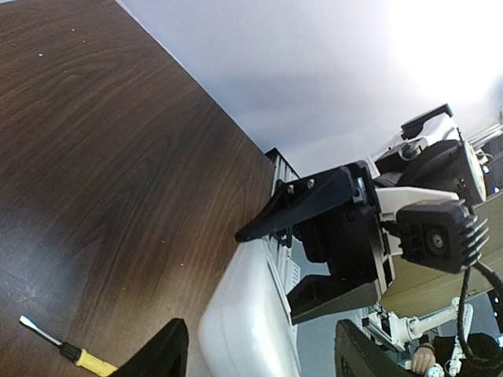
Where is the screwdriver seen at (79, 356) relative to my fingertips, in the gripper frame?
Left 17.1 cm; down 12.6 cm; forward 3.6 cm.
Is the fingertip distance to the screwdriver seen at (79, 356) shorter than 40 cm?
Yes.
